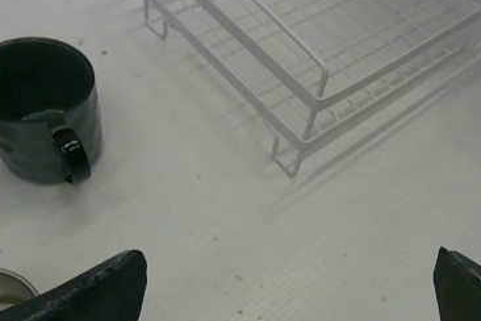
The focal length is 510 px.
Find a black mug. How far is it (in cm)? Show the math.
Position in the image: (32, 94)
Edges: (24, 39), (43, 183)
Size in pixels = √((43 − 24)² + (183 − 39)²) = 145 px
Physical size ≈ 11.6 cm
Depth = focal length × physical size ÷ size in pixels = 510 × 11.6 ÷ 145 = 40.8 cm
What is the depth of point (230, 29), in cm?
44.3
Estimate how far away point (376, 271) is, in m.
0.457
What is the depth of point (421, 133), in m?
0.563
